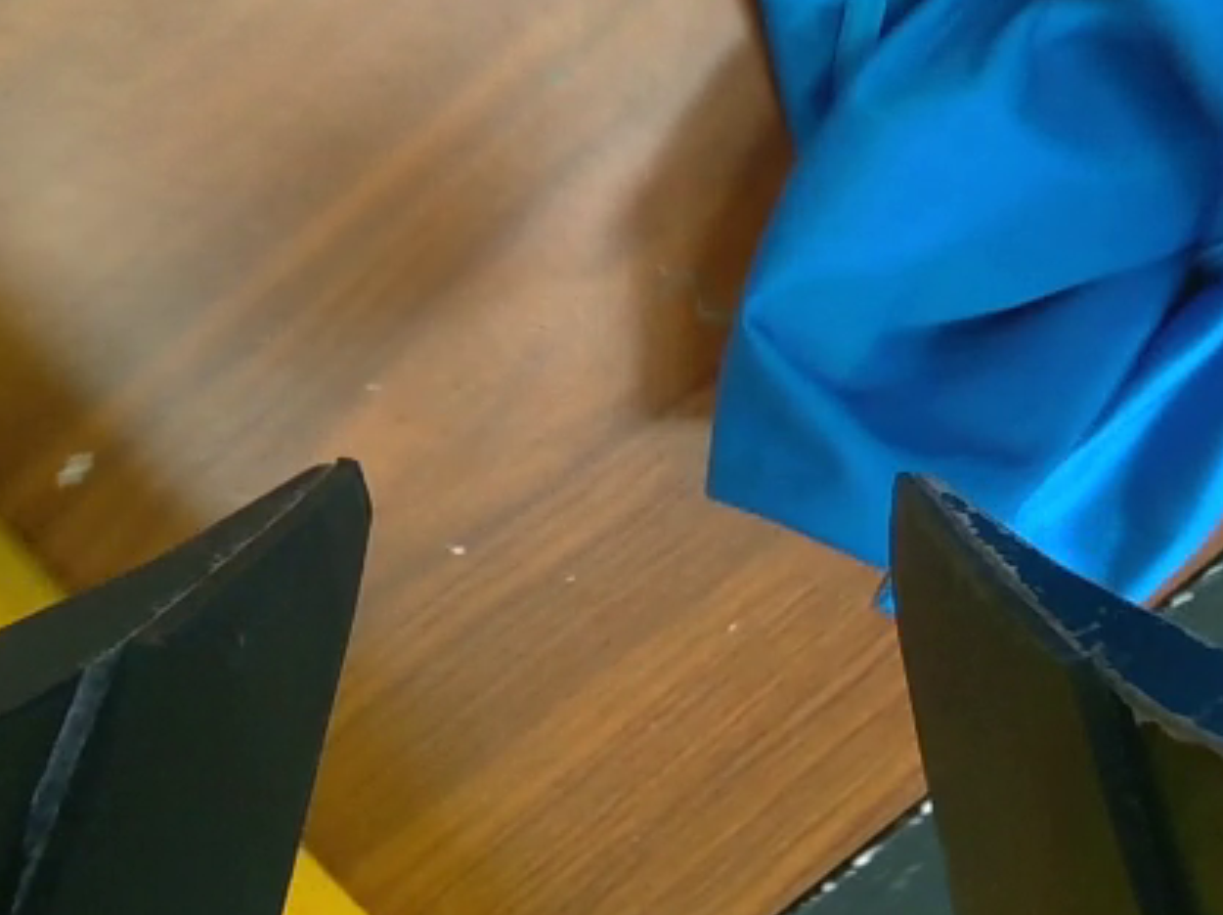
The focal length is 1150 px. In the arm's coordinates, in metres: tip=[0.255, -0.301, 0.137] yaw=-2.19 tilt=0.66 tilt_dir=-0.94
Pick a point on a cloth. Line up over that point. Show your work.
Cloth: at (1110, 4)
Going straight down, the gripper lands at: (516, 293)
Error right in the image ~ 0.119 m
Error up in the image ~ 0.066 m
Image right, in the arm's axes = (cos(yaw), sin(yaw)) = (cos(-2.19), sin(-2.19)) = (-0.580, -0.814)
Image up, in the arm's axes = (-sin(yaw), cos(yaw)) = (0.814, -0.580)
Move = error right * image right + error up * image up = 0.119 * (-0.580, -0.814) + 0.066 * (0.814, -0.580) = (-0.015, -0.135) m
Goal = tip + move = (0.255, -0.301) + (-0.015, -0.135) = (0.240, -0.436) m
Distance to move = sqrt((-0.015)**2 + (-0.135)**2) = 0.136 m
Already lined up (within 0.02 m)? 0.136 >= 0.02, so no
